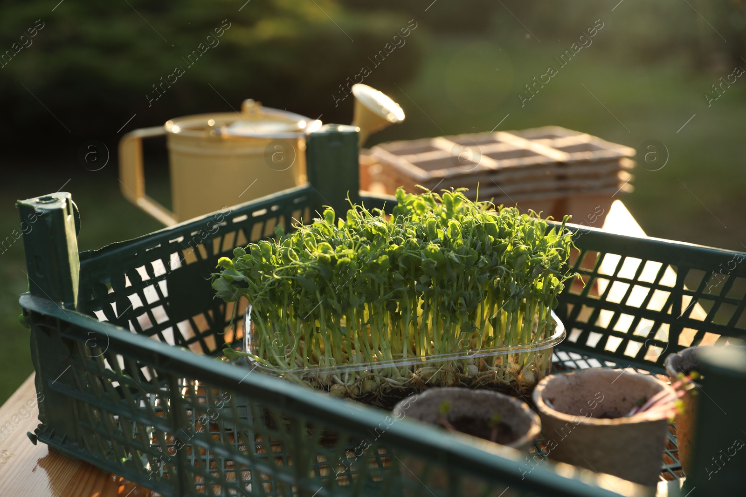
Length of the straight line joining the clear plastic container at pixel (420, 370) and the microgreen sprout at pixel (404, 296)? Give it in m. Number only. 0.043
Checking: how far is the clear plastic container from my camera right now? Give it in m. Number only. 0.567
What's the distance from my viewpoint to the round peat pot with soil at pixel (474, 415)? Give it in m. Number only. 0.497
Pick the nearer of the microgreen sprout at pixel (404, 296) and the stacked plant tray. microgreen sprout
